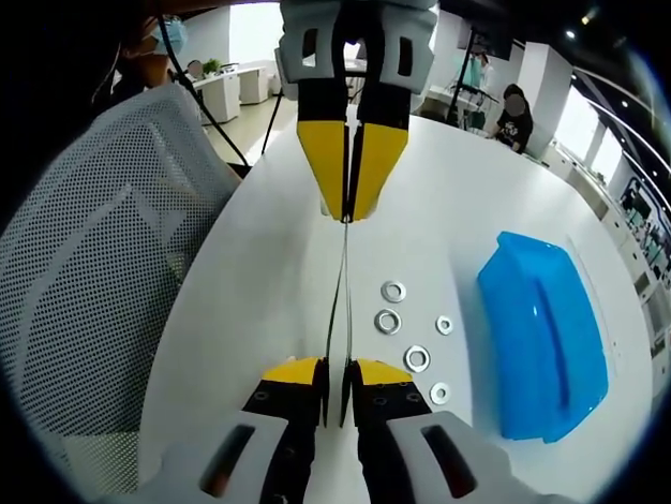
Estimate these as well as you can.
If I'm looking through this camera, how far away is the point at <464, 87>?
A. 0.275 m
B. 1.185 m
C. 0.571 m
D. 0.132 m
B

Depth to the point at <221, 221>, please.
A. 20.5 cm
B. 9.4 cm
A

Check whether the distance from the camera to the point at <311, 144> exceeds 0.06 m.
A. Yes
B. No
A

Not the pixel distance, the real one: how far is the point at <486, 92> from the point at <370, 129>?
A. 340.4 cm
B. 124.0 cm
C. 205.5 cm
C

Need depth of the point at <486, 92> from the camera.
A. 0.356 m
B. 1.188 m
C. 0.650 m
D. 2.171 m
B

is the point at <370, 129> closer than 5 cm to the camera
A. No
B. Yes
A

